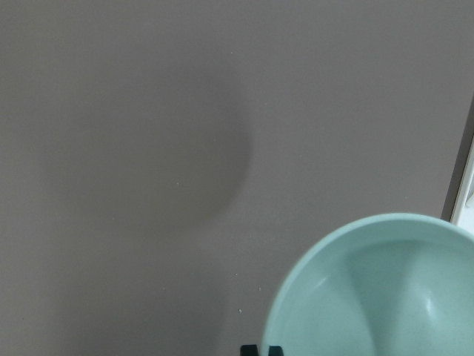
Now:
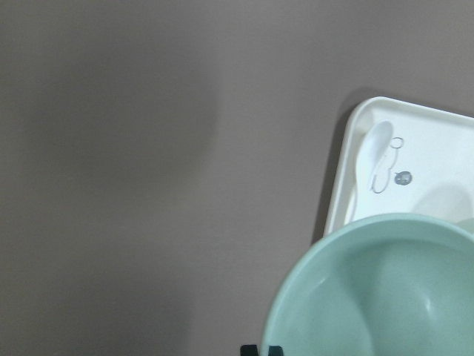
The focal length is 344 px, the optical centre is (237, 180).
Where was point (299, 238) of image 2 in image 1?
[411, 184]
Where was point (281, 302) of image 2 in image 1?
moved
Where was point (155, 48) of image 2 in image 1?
out of view
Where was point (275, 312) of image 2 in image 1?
moved
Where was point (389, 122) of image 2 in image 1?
out of view
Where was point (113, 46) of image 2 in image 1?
out of view
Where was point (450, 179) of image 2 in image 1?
out of view
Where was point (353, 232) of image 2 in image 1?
moved
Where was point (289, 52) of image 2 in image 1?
out of view
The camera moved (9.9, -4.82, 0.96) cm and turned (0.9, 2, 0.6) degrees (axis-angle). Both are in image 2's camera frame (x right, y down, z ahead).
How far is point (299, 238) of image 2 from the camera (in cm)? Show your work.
Match in image 1: (411, 184)
Lens distortion: small
Corrected for the turn = (411, 184) rotated by (-0.9, -2, -0.6) degrees = (396, 188)
Disparity in x = 396 - 299 = 97 px
Pixels from centre = 396 - 237 = 159 px
Depth = (focal length * move right - pixels from centre * move ahead) / disparity = (344 * 9.9 - 159 * 0.96) / 97 = (3405.6 - 152.64) / 97 = 3252.96 / 97 = 33.5 cm
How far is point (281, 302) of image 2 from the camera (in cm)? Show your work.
Match in image 1: it moved, so can't triangulate
Estimated depth ≈ 17.2 cm
